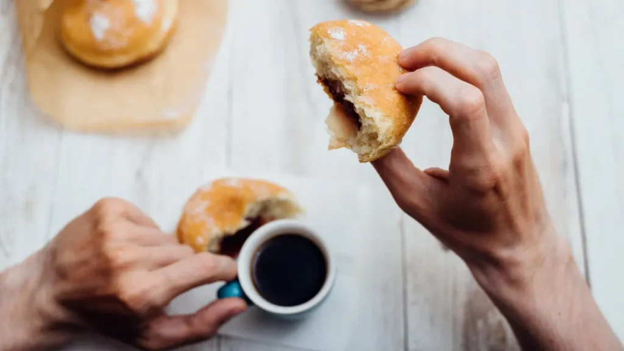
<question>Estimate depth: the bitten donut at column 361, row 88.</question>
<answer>approximately 46.9 centimeters</answer>
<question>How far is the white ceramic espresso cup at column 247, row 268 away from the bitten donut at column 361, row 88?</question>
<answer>approximately 15.9 centimeters</answer>
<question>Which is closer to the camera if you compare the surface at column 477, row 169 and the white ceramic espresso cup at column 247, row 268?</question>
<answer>the surface at column 477, row 169</answer>
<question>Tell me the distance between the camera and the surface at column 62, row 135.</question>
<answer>approximately 63.3 centimeters</answer>
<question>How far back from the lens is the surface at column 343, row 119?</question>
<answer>approximately 50.9 centimeters</answer>
